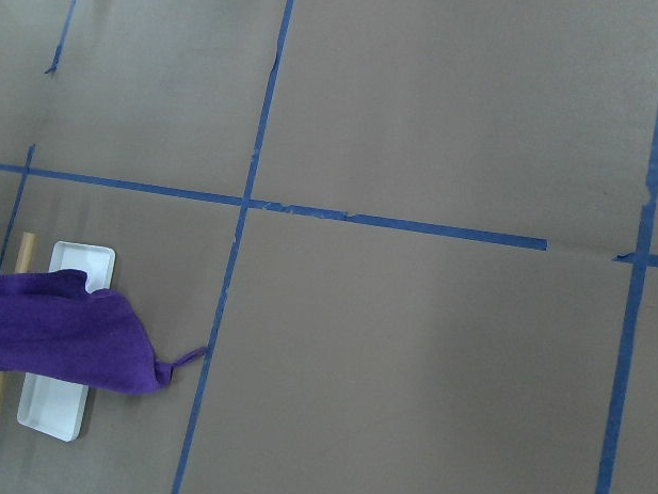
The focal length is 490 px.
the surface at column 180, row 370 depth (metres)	0.571
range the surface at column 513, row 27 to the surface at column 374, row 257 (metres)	0.263
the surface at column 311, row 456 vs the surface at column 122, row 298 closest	surface at column 311, row 456
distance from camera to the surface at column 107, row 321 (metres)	0.602
